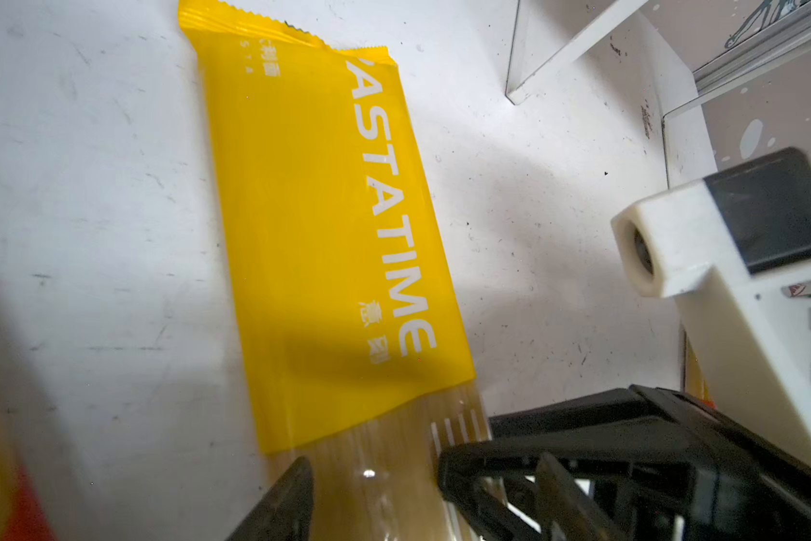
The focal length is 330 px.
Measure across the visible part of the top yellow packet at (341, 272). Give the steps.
Actual span ≈ 16.5 cm
Edges: (295, 29), (369, 418)
Span in pixels = √((369 − 295)² + (418 − 29)²) = 396 px
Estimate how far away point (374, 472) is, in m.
0.12
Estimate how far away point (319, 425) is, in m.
0.12
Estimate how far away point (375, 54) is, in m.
0.17
